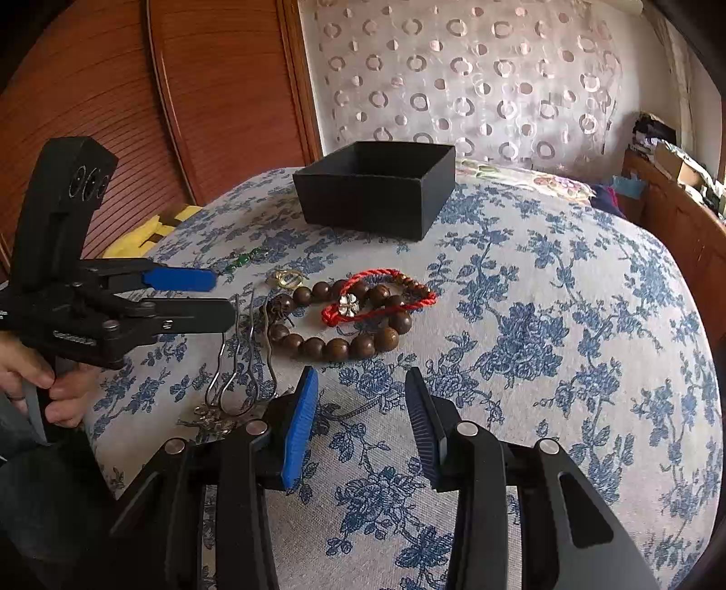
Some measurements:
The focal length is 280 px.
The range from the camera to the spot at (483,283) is 7.3 inches.
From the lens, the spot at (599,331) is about 5.5 inches away.
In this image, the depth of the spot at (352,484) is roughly 4.2 inches.
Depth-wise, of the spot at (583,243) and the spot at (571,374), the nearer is the spot at (571,374).
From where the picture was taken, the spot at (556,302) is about 6.4 inches away.
